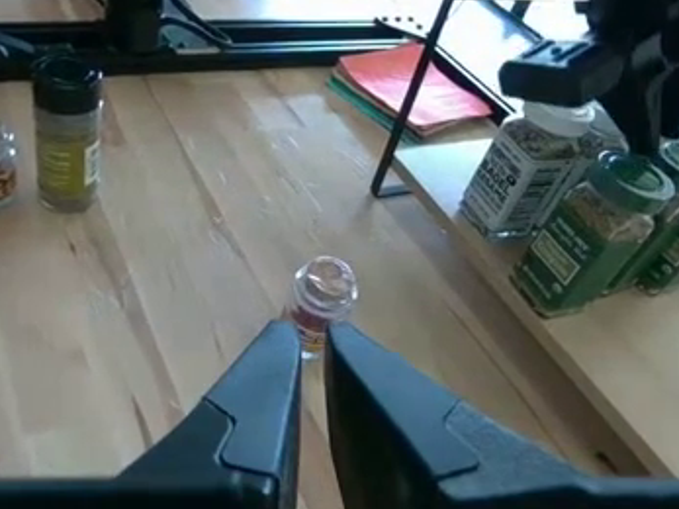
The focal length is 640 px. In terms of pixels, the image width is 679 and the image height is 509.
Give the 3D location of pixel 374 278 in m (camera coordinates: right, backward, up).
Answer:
(0.025, -0.490, -0.018)

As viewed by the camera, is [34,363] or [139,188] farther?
[139,188]

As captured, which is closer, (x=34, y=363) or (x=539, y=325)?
(x=34, y=363)

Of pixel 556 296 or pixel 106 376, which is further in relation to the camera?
pixel 556 296

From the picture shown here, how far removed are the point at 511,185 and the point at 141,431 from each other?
11.51 inches

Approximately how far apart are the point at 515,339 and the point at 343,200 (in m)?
0.176

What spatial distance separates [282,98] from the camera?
0.642 meters

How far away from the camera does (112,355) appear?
37.4 cm

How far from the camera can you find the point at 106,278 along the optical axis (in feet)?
1.353

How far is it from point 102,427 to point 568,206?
0.309 meters

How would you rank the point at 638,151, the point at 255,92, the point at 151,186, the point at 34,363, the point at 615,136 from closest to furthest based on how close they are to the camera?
the point at 34,363 < the point at 638,151 < the point at 615,136 < the point at 151,186 < the point at 255,92

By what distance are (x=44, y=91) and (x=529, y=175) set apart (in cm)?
32.6

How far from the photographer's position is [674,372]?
44.3 centimetres

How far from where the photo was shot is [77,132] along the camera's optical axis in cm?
40.4

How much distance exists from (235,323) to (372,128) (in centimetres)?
30.4

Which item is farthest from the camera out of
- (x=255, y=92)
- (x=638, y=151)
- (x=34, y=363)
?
(x=255, y=92)

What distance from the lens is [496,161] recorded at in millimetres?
465

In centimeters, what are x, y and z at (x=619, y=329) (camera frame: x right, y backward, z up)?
(18.7, -45.9, -5.1)

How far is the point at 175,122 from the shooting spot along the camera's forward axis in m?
0.563

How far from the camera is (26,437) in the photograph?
0.321 metres

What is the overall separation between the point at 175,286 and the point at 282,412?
0.370m

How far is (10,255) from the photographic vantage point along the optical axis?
1.318 ft

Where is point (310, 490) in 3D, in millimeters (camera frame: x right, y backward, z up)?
(-17, -354, -130)
